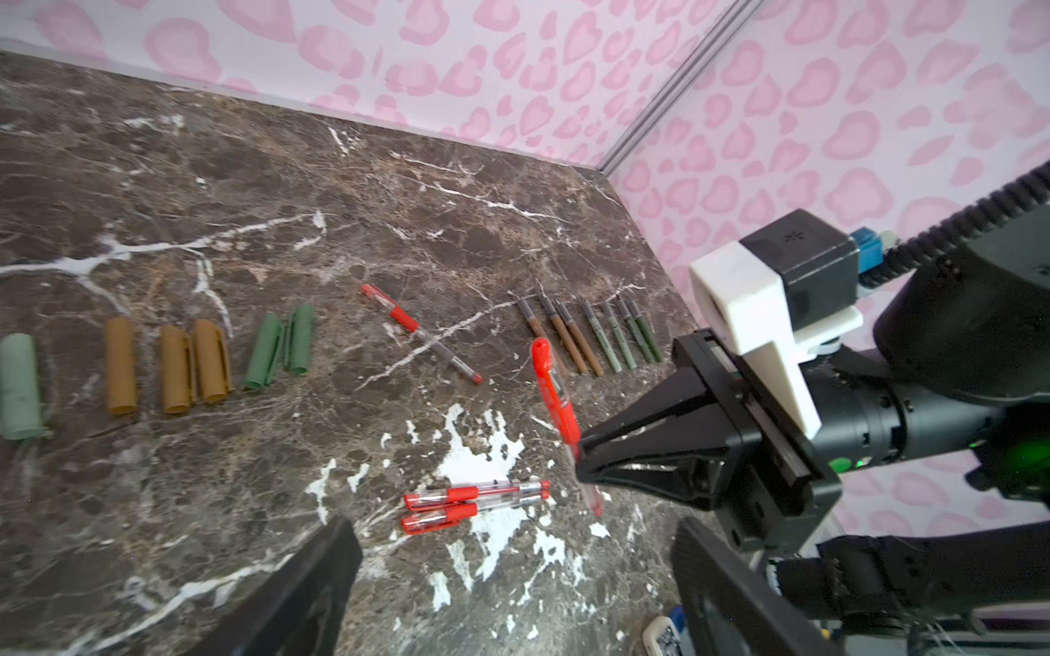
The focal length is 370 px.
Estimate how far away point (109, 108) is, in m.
0.316
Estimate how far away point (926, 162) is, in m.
0.562
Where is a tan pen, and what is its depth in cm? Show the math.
Location: (563, 308)
Edges: (558, 301), (602, 375)
Span in pixels = sqrt((602 - 558)**2 + (375 - 301)**2) = 86 px
Physical span ~ 11.5 cm
Distance = focal length * physical span / span in pixels = 370 * 11.5 / 86 = 49.5 cm
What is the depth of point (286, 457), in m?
0.269
